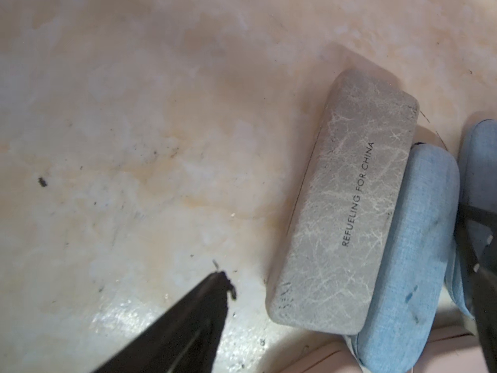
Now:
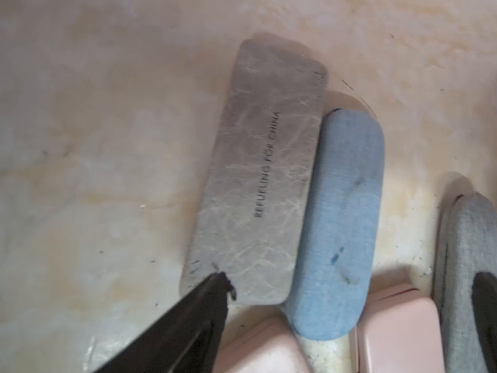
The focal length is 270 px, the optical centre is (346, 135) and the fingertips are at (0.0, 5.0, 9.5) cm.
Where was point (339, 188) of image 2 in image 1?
[420, 226]
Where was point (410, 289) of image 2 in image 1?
[465, 334]
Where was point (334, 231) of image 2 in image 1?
[411, 269]
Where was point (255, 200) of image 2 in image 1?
[344, 228]
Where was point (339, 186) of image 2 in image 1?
[420, 224]
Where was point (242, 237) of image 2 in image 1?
[329, 264]
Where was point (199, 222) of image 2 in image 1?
[293, 244]
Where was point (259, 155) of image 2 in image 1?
[352, 184]
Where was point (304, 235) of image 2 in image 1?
[383, 269]
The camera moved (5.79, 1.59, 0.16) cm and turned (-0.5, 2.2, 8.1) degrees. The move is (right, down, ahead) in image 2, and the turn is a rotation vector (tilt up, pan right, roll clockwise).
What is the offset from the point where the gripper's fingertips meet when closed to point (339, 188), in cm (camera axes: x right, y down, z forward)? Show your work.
Same point in image 1: (420, 226)
Lens distortion: small
Corrected for the turn = (420, 226) rotated by (0.5, -2.2, -8.1) degrees = (421, 212)
Shift in x = 421 - 339 = 82 px
Pixels from centre = 421 - 346 = 75 px
Depth = (focal length * move right - pixels from centre * move ahead) / shift = (270 * 5.79 - 75 * 0.16) / 82 = (1563.3 - 12) / 82 = 1551.3 / 82 = 18.9 cm
Right of the camera ~ -0.4 cm
Down from the camera ~ 3.5 cm
Offset = (right, down, depth) - fingertips = (-0.4, 3.5, 18.9) - (0.0, 5.0, 9.5) = (-0.4, -1.5, 9.4) cm
Would closing now pinch that exact spot? no
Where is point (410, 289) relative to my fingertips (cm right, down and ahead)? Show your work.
Same point in image 1: (465, 334)
Lens distortion: small
Corrected for the turn = (465, 334) rotated by (0.5, -2.2, -8.1) degrees = (478, 309)
Shift in x = 478 - 410 = 68 px
Pixels from centre = 478 - 346 = 132 px
Depth = (focal length * move right - pixels from centre * move ahead) / shift = (270 * 5.79 - 132 * 0.16) / 68 = (1563.3 - 21.12) / 68 = 1542.18 / 68 = 22.7 cm
Right of the camera ~ 5.4 cm
Down from the camera ~ 12.2 cm
Offset = (right, down, depth) - fingertips = (5.4, 12.2, 22.7) - (0.0, 5.0, 9.5) = (5.4, 7.2, 13.2) cm
Would closing now pinch that exact spot? no
